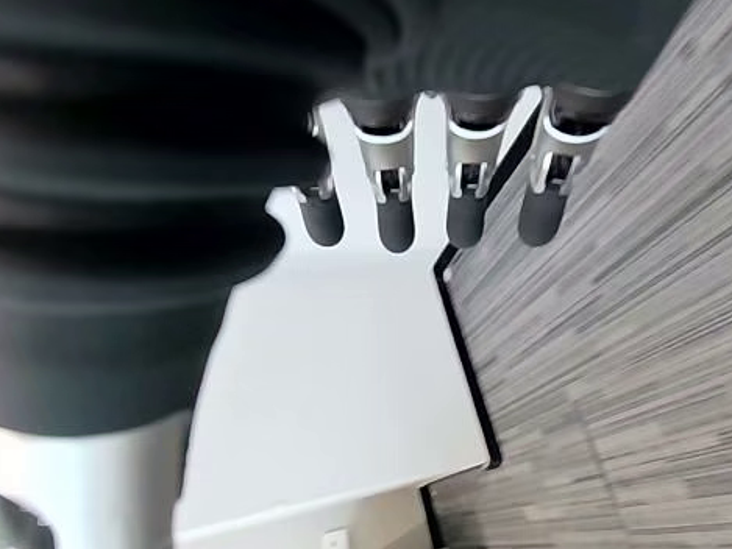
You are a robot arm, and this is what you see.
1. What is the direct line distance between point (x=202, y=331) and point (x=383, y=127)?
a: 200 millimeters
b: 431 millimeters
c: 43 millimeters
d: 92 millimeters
d
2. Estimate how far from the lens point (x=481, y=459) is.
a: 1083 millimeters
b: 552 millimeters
a
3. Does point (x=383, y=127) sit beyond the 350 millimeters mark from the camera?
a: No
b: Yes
a
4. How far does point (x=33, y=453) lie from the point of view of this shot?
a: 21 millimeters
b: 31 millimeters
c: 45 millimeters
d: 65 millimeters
d
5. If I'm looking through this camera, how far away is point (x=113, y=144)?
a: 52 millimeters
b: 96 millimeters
a
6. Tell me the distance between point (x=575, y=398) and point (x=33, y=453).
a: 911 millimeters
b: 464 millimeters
a
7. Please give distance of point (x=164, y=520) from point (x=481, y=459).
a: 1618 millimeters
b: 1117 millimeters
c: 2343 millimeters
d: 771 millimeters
b
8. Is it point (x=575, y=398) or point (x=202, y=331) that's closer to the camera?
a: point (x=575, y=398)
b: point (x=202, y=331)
b
